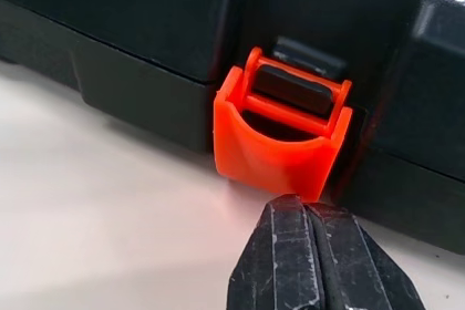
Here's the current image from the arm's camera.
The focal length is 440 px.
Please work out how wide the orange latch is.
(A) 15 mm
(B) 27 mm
(B) 27 mm
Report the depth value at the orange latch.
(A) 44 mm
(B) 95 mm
(B) 95 mm
